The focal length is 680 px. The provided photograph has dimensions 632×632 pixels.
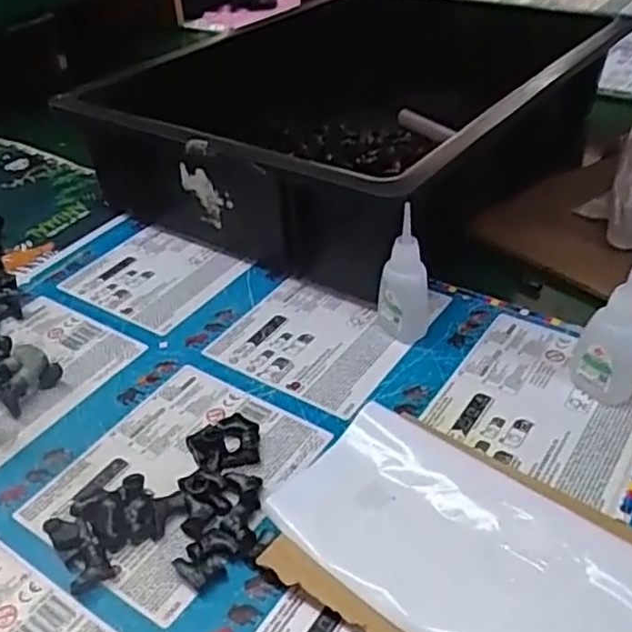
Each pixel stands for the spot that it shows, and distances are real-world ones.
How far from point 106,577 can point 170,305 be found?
20.8 cm

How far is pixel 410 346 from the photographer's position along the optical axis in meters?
0.42

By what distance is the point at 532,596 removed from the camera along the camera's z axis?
281 mm

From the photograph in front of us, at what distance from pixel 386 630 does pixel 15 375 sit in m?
0.25

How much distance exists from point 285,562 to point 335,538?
1.02 inches

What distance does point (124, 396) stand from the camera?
1.302ft

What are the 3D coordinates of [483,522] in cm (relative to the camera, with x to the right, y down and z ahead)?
(7.6, 9.4, 30.9)

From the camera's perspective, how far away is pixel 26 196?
23.58 inches

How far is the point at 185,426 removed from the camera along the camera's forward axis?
1.240ft

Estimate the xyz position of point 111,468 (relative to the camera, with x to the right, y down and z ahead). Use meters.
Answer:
(-0.109, 0.082, 0.356)

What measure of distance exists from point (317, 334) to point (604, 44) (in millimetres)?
381

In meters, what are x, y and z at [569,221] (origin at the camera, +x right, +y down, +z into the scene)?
(0.191, -0.071, 0.530)

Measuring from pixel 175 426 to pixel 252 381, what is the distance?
2.14 inches

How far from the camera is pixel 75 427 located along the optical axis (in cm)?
38.1

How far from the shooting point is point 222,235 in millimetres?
505

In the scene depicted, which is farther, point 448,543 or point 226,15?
point 226,15

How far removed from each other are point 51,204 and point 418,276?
1.146ft

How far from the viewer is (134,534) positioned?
12.43 inches

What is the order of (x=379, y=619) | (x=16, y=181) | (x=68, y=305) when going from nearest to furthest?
(x=379, y=619) → (x=68, y=305) → (x=16, y=181)

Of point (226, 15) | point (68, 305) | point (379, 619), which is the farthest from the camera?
point (226, 15)

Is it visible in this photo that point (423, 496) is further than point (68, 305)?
No

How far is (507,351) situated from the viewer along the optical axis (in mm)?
415

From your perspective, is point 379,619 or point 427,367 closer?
point 379,619
